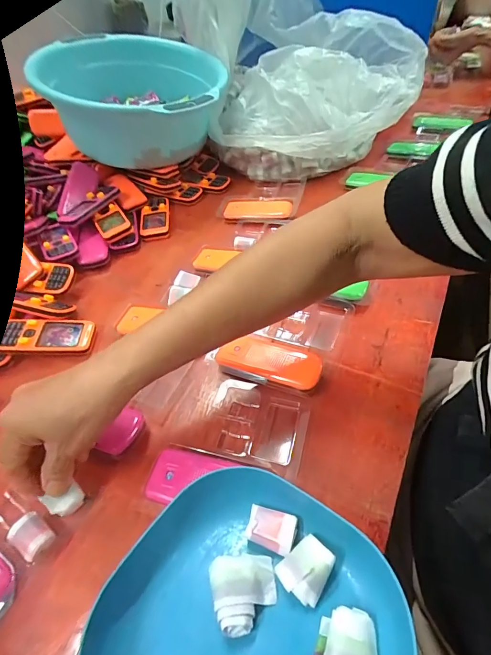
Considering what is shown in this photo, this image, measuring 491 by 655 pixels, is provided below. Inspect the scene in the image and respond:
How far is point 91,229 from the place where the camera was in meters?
0.520

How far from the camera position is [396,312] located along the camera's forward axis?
40.1 cm

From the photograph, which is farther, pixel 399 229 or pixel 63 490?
pixel 63 490

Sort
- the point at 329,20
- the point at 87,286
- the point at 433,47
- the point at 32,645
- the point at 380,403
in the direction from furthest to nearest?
the point at 433,47 → the point at 329,20 → the point at 87,286 → the point at 380,403 → the point at 32,645

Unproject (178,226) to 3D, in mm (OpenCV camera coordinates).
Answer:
(-105, -158, 550)

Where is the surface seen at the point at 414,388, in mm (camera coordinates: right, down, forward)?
(164, 59, 339)

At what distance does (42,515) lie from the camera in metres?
0.276

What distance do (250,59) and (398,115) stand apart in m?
0.459

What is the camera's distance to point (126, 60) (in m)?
0.614

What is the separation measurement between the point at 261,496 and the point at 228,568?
0.146 feet

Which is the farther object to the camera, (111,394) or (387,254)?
(387,254)

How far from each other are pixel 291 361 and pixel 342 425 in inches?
2.99

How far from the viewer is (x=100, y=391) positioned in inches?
9.44

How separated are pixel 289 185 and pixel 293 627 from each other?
1.856ft

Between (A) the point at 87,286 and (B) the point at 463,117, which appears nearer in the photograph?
(A) the point at 87,286

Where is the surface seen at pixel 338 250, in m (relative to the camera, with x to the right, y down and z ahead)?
(0.071, -0.059, 0.268)

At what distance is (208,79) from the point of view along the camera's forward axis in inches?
23.80

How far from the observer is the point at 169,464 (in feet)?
0.956

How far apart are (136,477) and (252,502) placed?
0.410 ft

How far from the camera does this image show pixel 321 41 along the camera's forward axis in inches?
23.23

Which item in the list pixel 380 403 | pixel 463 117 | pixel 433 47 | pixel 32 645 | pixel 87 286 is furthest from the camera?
pixel 433 47

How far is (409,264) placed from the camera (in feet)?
0.867

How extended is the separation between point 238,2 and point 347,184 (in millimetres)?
354
